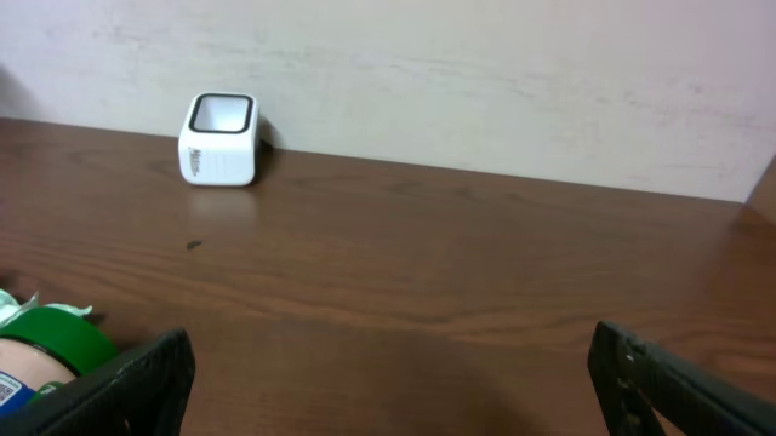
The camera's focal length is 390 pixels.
Input: How far forward along the gripper's pointing direction does the green Knorr lid @ [46, 327] sit relative to the gripper's fingertips? Roughly is fine.
Output: The green Knorr lid @ [46, 327] lies ahead of the gripper tips, along the gripper axis, by 10cm.
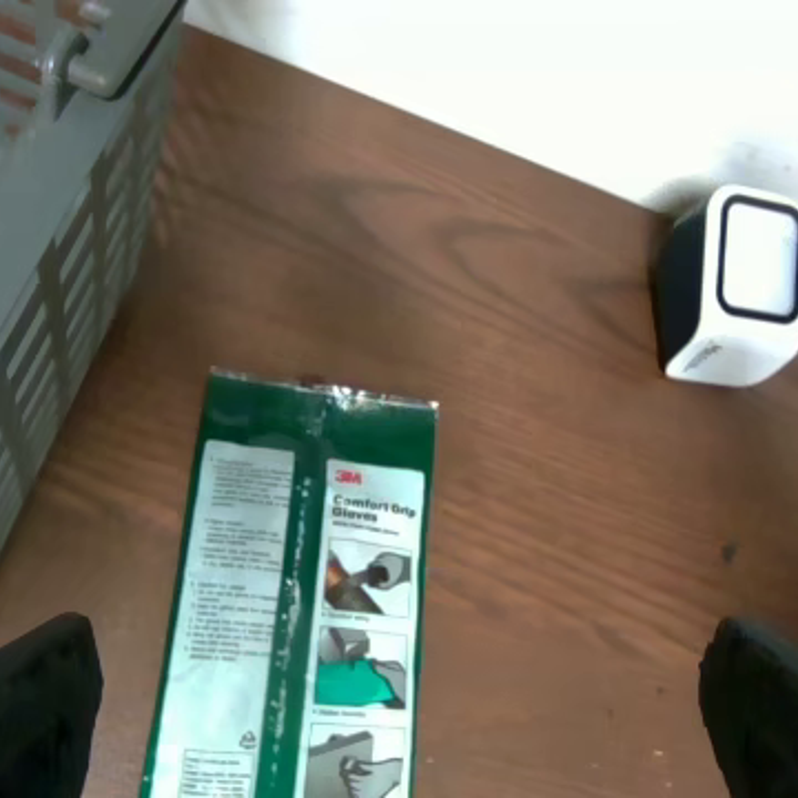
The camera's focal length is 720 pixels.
Input: How far forward along the gripper's pointing direction does the package @ [289, 688] sit relative to the gripper's fingertips? Roughly is fine.
Output: The package @ [289, 688] lies ahead of the gripper tips, along the gripper axis, by 20cm.
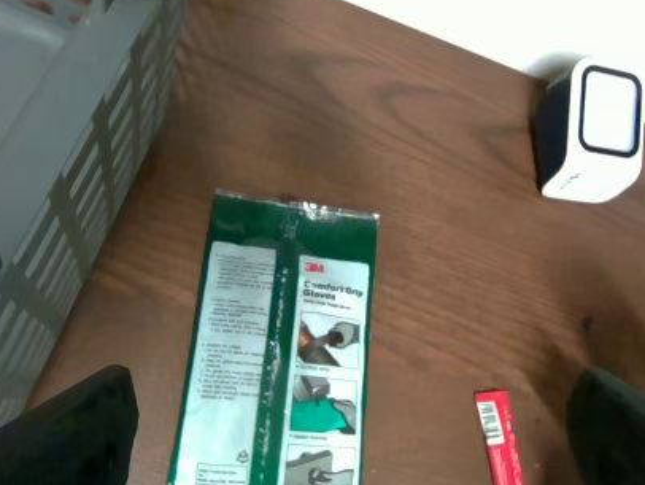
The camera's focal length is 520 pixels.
Input: How far forward along the gripper's pointing direction does the package @ [269, 436] sit relative to the gripper's fingertips? Roughly is fine.
Output: The package @ [269, 436] lies ahead of the gripper tips, along the gripper axis, by 20cm.
